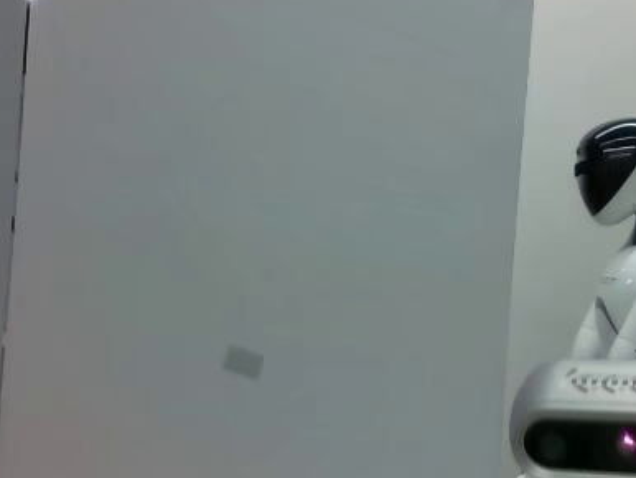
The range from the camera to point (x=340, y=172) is 811 mm.
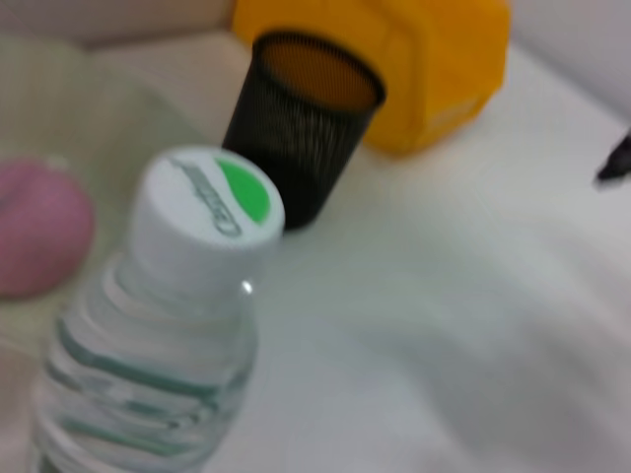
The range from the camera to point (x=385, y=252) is 401 mm.
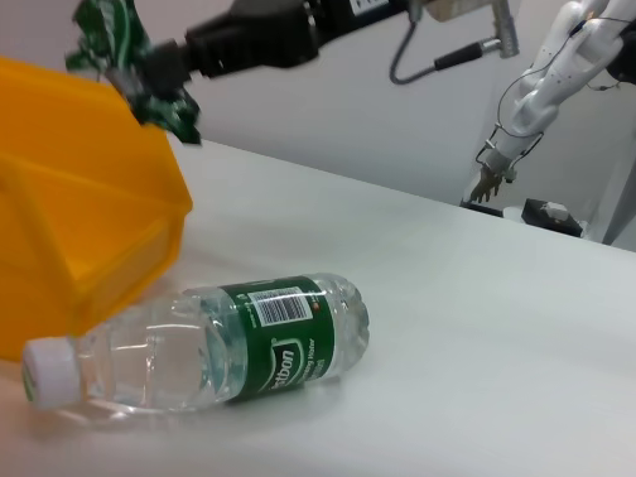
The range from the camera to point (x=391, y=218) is 706 mm.
